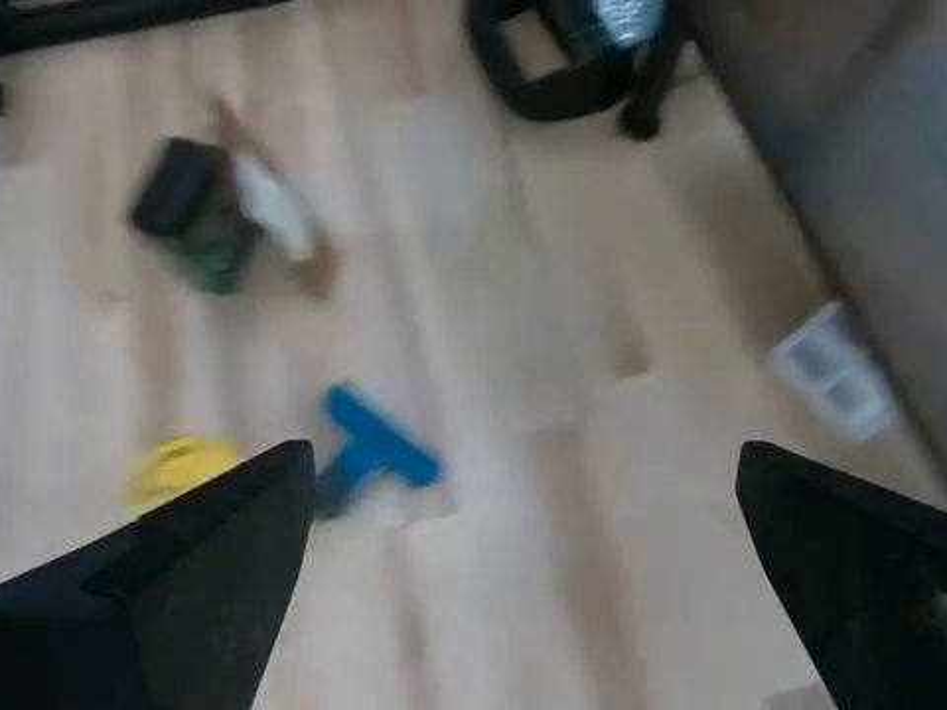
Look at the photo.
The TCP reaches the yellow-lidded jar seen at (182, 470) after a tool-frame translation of 0.127m left, 0.077m down and 0.129m forward.
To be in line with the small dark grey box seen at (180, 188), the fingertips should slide 0.162m left.
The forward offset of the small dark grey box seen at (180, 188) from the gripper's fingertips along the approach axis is 0.244m.
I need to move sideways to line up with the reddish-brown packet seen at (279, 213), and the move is 0.110m left.
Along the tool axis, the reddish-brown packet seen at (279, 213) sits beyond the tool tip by 0.238m.
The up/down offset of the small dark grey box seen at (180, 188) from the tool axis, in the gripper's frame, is 0.022m up.
